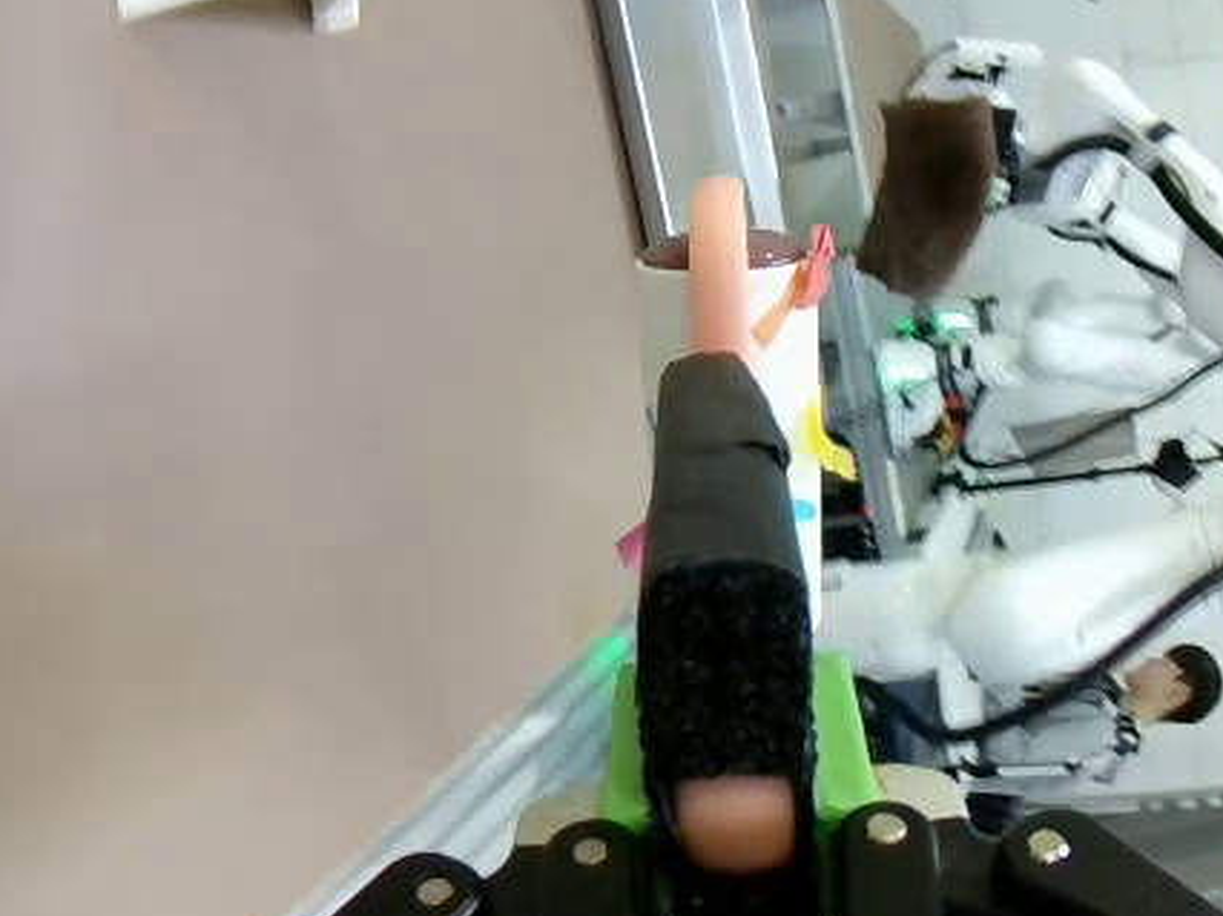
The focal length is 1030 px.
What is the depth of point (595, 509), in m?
0.651
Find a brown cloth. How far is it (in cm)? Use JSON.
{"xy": [943, 142], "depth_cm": 75.0}
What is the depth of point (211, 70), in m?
0.369
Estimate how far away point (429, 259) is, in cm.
50.8
